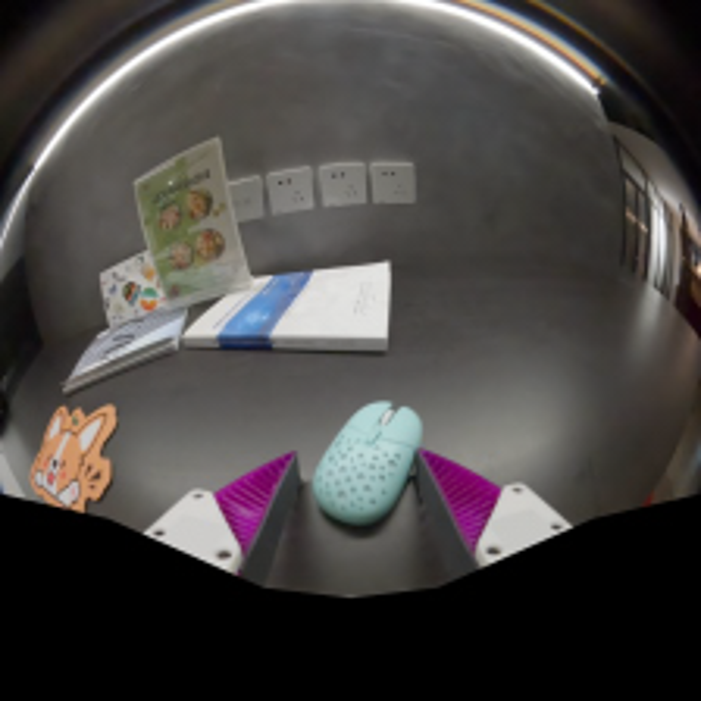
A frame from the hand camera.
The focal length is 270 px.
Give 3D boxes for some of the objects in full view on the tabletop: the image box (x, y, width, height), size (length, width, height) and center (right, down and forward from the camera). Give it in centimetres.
mint green computer mouse: [313, 401, 109, 125], [8.4, 4.9, 4.8], [1.5, 7.7, 16.6] cm

